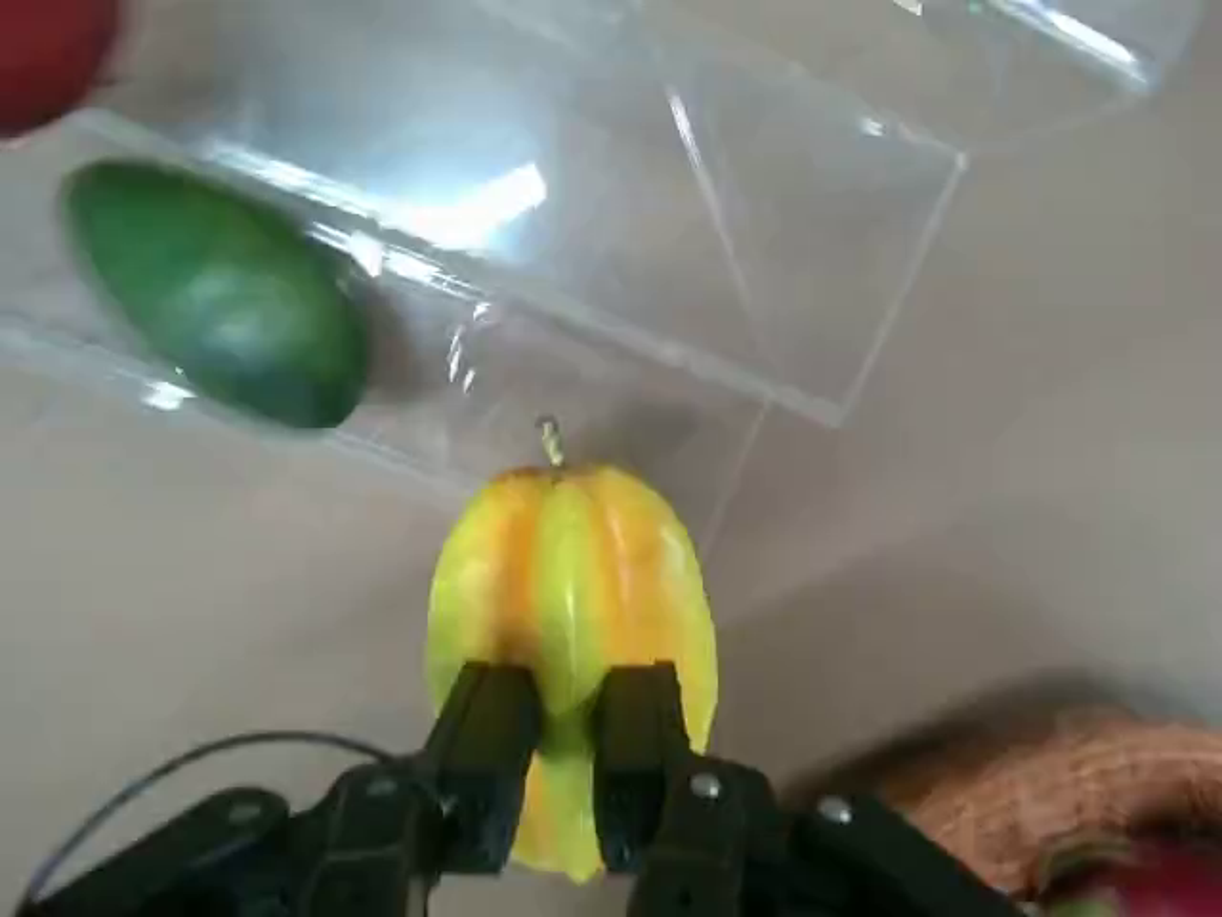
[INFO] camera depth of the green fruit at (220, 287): 19 cm.
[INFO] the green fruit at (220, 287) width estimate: 5 cm.
